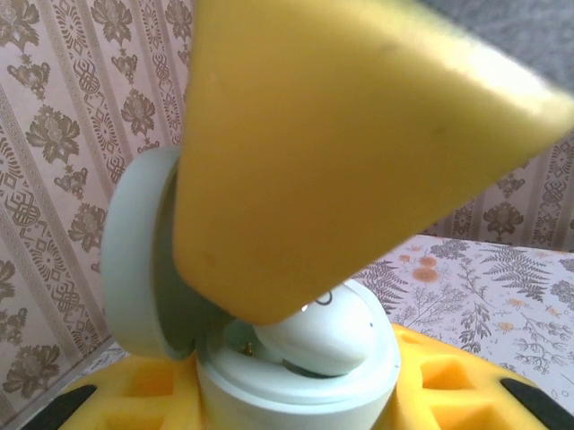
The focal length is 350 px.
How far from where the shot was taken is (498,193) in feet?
2.161

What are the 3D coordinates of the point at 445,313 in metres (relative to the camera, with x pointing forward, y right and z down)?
(0.496, 0.222, 0.139)

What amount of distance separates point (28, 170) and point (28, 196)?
32 mm

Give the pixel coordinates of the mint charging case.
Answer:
(269, 382)

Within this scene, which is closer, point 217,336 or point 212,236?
point 212,236

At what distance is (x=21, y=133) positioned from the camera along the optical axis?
1.355 ft

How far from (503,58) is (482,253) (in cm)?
67.7

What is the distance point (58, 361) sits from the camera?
0.479 meters

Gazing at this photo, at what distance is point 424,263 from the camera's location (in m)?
0.605

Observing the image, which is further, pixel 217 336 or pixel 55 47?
pixel 55 47

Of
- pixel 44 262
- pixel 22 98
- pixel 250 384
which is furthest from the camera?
pixel 44 262

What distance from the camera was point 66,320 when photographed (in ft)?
1.588

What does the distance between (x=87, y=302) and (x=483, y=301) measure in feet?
1.910

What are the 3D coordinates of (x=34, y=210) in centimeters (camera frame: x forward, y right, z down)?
(43.5, -32.1, -0.6)

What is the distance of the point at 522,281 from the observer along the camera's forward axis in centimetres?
53.7

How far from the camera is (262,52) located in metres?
0.028

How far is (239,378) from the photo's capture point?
0.202ft

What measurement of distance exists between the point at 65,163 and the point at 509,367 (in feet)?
2.009
